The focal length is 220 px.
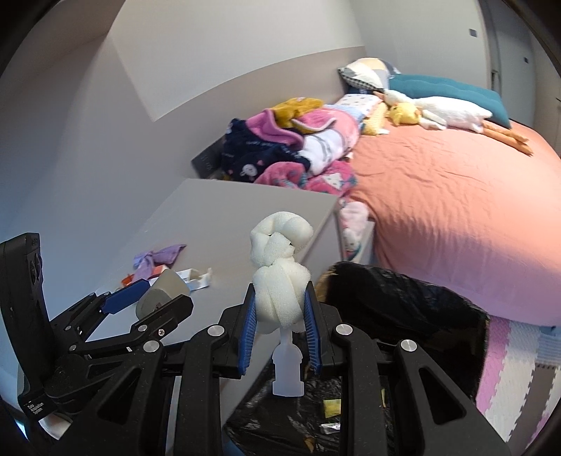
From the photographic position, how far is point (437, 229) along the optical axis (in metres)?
0.590

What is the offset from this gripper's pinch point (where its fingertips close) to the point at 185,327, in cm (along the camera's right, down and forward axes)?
(-14.4, 10.1, 15.0)

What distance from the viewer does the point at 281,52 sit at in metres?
0.779

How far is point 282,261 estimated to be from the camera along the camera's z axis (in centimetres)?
12.3

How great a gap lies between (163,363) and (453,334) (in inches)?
17.45

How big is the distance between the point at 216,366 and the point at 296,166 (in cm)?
53.6

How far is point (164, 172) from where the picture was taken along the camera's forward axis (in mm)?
568

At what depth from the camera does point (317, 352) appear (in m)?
0.069

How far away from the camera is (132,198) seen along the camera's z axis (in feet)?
1.649

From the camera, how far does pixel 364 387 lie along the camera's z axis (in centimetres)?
4.8

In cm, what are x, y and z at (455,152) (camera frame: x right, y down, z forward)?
(87.4, -41.9, 74.9)

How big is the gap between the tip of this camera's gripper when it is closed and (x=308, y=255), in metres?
0.188

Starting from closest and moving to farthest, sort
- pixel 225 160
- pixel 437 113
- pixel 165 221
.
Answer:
pixel 165 221 < pixel 225 160 < pixel 437 113

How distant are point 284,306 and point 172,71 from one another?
2.399ft

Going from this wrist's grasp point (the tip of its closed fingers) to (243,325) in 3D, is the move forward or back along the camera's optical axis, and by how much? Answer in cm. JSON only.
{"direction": "back", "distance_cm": 4.7}

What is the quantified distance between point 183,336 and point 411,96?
1.808m

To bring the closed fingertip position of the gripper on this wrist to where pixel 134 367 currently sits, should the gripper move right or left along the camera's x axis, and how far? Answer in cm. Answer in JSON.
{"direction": "left", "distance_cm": 5.2}

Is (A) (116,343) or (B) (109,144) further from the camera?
(B) (109,144)

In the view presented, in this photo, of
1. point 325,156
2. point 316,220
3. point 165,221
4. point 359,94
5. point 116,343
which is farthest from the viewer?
point 359,94

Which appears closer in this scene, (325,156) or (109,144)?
(109,144)

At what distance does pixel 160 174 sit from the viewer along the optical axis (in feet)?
1.832

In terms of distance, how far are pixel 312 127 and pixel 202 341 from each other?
0.795 m

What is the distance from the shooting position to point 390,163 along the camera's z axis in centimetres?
82.0

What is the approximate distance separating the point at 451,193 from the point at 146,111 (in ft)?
3.518

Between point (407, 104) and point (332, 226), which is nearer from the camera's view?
point (332, 226)

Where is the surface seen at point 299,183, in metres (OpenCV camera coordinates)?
(0.049, -0.141, 0.568)

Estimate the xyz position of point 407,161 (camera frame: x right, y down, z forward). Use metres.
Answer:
(0.568, -0.334, 0.801)
